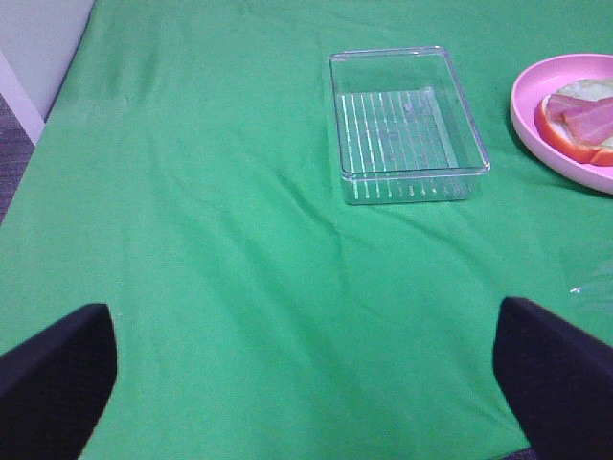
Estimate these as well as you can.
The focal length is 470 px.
Question: Please tell me the depth of the point at column 302, row 421 as seen from the camera.
Answer: 33.3 cm

Question: Between the point at column 230, row 223 and the point at column 577, row 417, which is nearer the lens?
Answer: the point at column 577, row 417

Question: Is the distance from the camera to the point at column 242, row 19 greater than the distance to the point at column 178, row 172? Return a boolean.
Answer: true

Question: Estimate how far the point at column 577, row 417 lies from the point at column 242, row 19 in the physical scene.
Answer: 67.5 cm

Question: the camera and the point at column 311, row 86 more than 20 cm apart? Return a boolean.
Answer: true

